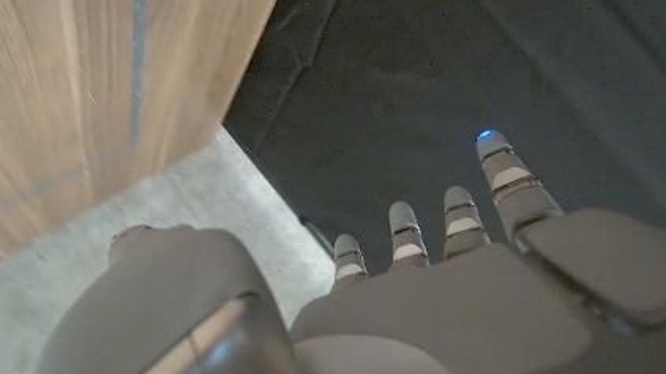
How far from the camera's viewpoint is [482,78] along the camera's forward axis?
1.395ft

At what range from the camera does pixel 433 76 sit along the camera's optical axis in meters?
0.464

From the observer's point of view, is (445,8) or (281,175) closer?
(445,8)

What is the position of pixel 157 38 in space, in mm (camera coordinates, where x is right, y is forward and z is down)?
(-206, 409, -160)

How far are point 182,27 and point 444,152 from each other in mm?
382

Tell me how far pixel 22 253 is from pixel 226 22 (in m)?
0.500

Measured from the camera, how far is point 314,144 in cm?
67.7

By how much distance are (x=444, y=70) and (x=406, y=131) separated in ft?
0.362

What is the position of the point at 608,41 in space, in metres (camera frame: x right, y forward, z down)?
(0.259, 0.333, -0.126)

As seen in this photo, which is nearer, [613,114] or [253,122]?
[613,114]

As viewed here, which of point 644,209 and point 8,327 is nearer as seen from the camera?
point 644,209

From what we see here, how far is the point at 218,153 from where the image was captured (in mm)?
790

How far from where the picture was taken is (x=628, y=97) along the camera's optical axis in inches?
13.58

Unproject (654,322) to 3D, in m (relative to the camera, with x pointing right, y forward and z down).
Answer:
(0.044, 0.048, 0.017)

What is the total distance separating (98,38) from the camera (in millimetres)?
354

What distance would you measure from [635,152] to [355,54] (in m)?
0.352

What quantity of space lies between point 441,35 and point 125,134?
1.506ft

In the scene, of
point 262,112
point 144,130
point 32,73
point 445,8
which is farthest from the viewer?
point 262,112

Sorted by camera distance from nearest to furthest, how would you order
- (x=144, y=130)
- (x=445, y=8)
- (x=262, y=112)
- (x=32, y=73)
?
(x=32, y=73), (x=445, y=8), (x=144, y=130), (x=262, y=112)

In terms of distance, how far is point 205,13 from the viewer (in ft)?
1.428

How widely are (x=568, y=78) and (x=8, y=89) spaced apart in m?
0.555

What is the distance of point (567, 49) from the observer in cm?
35.7

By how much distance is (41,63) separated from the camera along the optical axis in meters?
0.331
